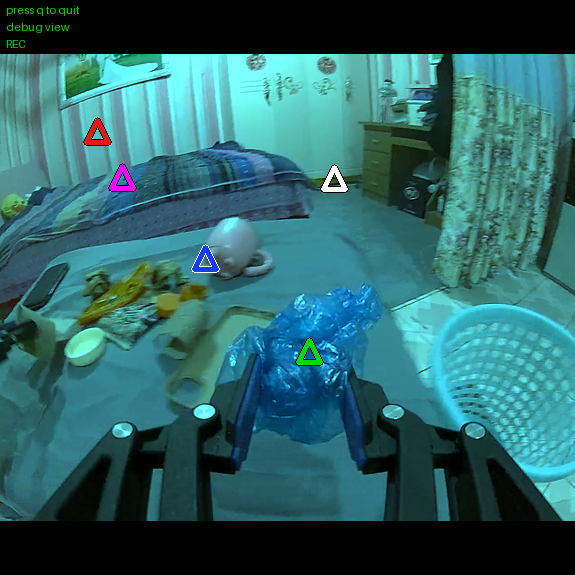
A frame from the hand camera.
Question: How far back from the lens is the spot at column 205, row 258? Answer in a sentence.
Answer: The spot at column 205, row 258 lies at roughly 0.40 m from the camera.

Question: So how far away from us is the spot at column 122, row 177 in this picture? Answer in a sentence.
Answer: In camera coordinates, the spot at column 122, row 177 has a depth of 1.61 m.

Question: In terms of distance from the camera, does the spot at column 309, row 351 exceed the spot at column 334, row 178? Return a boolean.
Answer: False

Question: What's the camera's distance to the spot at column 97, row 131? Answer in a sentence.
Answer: In camera coordinates, the spot at column 97, row 131 has a depth of 2.14 m.

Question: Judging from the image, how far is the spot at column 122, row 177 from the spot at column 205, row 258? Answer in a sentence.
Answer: The distance of the spot at column 122, row 177 from the spot at column 205, row 258 is about 1.77 m.

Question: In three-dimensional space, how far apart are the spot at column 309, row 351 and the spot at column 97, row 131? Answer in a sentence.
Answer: Measured in 3D, the distance from the spot at column 309, row 351 to the spot at column 97, row 131 is 3.37 m.

